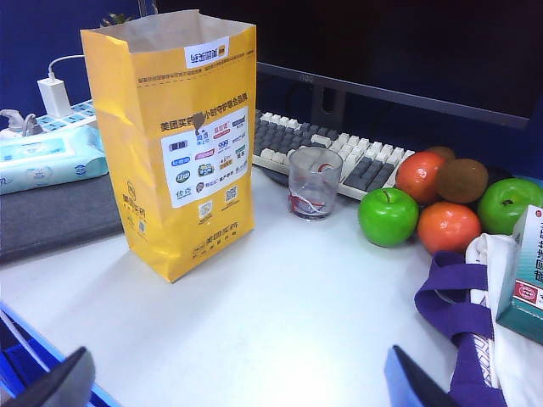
Q: depth from camera for the point at (523,148)
A: About 0.626 meters.
Q: I want to know how far the point at (373,84) is from the camera.
A: About 0.565 meters.
Q: Estimate the distance between the camera and the point at (374,17).
A: About 0.518 meters.
Q: What's the spatial distance between the point at (21,66) and the point at (373,84)?
A: About 0.672 meters.
